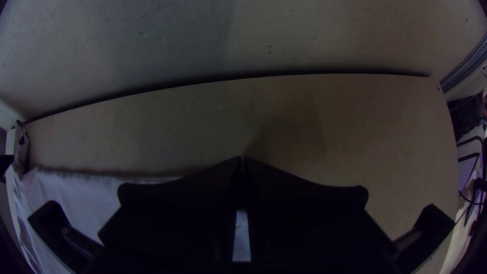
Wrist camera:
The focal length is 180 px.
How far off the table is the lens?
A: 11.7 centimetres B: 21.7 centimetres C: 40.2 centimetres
A

